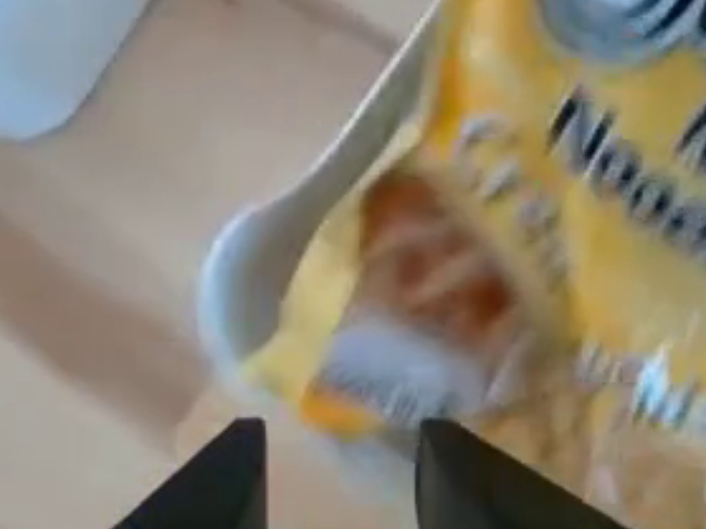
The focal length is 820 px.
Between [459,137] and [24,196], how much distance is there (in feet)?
0.518

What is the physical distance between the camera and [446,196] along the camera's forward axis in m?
0.130

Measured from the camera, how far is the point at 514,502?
0.261 ft

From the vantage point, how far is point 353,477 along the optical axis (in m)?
0.216

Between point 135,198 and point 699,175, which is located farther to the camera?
point 135,198

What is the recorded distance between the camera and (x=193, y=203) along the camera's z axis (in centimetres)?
23.1

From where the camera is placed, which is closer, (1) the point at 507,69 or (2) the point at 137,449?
(1) the point at 507,69

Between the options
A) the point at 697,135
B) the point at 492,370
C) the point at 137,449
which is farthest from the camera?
the point at 137,449

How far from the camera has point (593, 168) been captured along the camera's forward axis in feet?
0.381

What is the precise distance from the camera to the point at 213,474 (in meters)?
0.083

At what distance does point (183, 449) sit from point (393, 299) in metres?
0.104

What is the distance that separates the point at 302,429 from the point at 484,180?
0.116 m

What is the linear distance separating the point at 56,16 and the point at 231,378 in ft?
0.339

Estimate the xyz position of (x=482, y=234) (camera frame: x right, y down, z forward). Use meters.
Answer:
(0.019, -0.004, 0.129)

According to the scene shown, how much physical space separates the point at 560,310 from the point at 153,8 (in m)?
0.168

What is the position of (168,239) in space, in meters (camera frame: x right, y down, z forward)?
(-0.053, -0.007, 0.230)

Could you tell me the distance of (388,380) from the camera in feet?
0.474

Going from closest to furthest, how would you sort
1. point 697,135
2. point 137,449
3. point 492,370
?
point 697,135 → point 492,370 → point 137,449

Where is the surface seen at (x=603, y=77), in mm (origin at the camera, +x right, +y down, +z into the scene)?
(33, -24, 113)

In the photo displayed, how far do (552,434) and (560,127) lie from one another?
0.162 ft

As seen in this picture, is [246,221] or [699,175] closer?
[699,175]

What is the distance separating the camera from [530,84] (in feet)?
0.386

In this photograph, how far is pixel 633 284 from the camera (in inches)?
4.63
